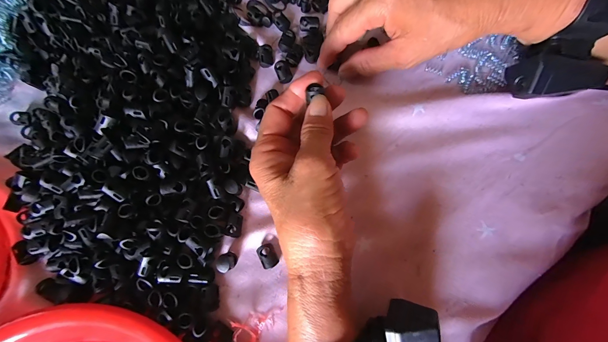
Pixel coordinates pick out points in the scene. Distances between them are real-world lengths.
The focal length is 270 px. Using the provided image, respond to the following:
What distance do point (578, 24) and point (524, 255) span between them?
0.177 m

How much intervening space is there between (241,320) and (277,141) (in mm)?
147

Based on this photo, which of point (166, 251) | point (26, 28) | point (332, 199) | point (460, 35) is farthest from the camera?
point (26, 28)

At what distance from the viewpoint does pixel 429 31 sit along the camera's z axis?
19.8 cm

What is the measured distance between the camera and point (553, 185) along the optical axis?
226 mm

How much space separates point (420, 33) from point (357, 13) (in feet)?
0.163

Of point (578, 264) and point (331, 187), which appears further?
point (578, 264)

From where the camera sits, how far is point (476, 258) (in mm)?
218

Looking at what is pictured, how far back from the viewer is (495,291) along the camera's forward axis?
0.211 m

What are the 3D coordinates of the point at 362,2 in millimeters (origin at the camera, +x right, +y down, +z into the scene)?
(43, -124, 198)

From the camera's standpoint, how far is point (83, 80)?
0.244m

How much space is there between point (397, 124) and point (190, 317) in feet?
0.774

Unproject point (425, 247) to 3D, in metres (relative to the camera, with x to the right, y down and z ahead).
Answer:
(0.102, 0.064, 0.224)

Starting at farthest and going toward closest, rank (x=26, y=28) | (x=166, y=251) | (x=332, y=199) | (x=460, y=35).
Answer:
(x=26, y=28) → (x=166, y=251) → (x=460, y=35) → (x=332, y=199)

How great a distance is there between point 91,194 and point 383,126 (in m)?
0.253

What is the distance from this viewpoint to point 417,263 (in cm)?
22.1

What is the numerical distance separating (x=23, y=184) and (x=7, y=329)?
116 mm

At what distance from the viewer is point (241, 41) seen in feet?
0.900

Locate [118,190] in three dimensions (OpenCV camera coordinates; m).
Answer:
(-0.150, 0.015, 0.217)

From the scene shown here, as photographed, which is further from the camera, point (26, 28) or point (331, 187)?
point (26, 28)

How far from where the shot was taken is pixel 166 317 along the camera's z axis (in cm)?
20.3

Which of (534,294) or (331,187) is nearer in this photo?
(331,187)

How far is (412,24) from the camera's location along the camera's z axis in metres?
0.197
